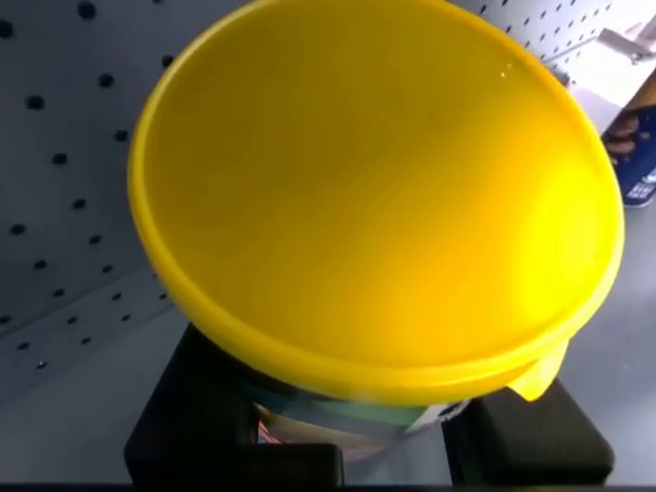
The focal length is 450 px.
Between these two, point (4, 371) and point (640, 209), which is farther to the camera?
point (640, 209)

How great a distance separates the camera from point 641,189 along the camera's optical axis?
14.69 inches

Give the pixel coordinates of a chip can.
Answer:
(376,192)

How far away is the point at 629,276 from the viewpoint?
35.6 cm

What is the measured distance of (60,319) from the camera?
0.802ft

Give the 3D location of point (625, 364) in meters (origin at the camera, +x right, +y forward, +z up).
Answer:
(0.196, 0.301, -0.078)

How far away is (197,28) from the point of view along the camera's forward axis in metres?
0.198

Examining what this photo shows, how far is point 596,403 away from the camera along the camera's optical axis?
11.01 inches

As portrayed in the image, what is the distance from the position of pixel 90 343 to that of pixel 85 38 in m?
0.173

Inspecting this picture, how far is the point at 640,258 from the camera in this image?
37.1 centimetres

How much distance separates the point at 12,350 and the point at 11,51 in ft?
0.512

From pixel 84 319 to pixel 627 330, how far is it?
0.359 metres

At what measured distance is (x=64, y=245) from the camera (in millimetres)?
226

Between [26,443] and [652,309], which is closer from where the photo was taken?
[26,443]

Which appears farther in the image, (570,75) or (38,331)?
(570,75)

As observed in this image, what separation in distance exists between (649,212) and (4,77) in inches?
18.91

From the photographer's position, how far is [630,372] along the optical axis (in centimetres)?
29.8

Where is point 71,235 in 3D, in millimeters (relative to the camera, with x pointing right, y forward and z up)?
(-133, 226, 5)
